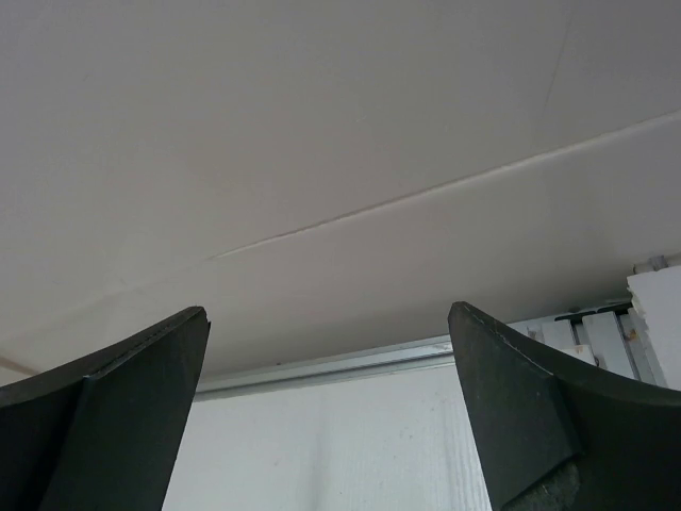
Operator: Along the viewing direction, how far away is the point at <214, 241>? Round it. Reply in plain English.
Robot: The estimated depth of the point at <214, 241> from the camera is 0.33 meters.
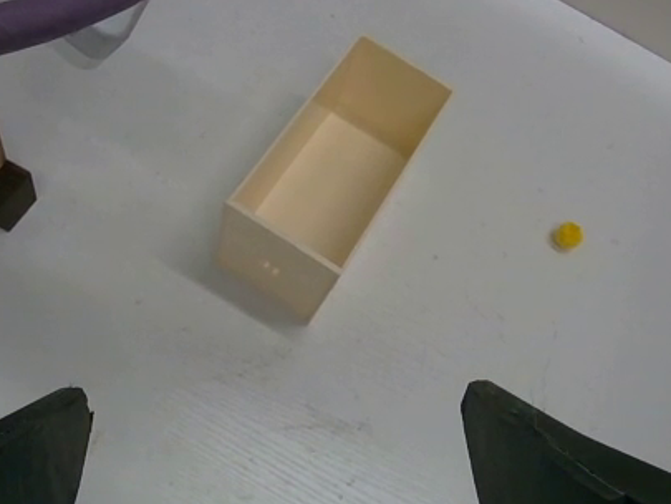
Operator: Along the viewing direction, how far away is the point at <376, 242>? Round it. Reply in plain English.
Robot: The estimated depth of the point at <376, 242> from the camera is 0.45 meters.
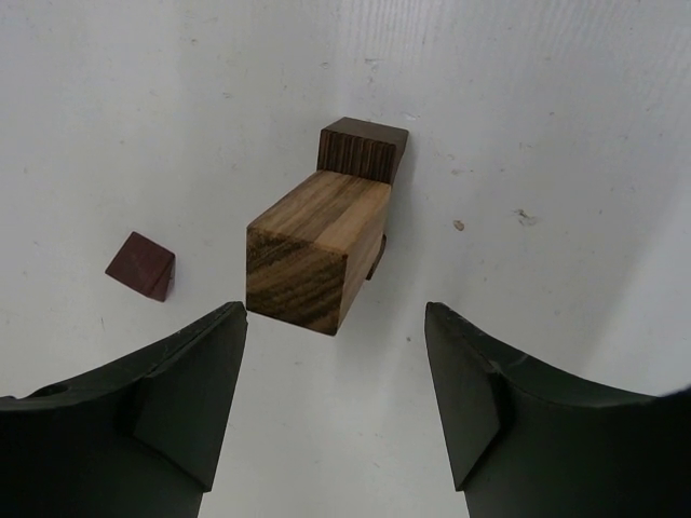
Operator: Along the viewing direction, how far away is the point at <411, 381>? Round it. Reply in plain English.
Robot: The estimated depth of the point at <411, 381> from the camera is 0.24 meters.
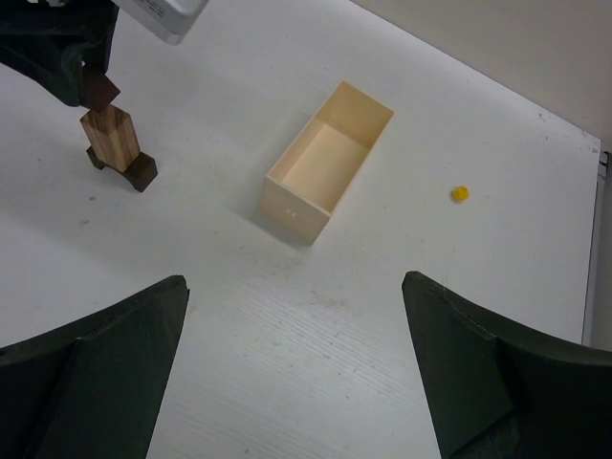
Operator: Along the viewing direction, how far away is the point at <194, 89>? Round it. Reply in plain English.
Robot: The estimated depth of the point at <194, 89> from the camera is 0.47 meters.
